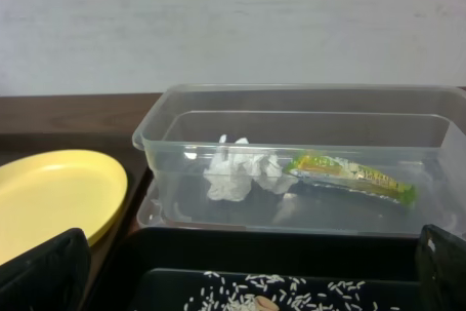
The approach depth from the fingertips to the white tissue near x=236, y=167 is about 0.18 m.
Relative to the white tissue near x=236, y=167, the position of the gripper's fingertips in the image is lower.
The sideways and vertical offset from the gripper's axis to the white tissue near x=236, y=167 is 0.01 m to the left and 0.07 m down.
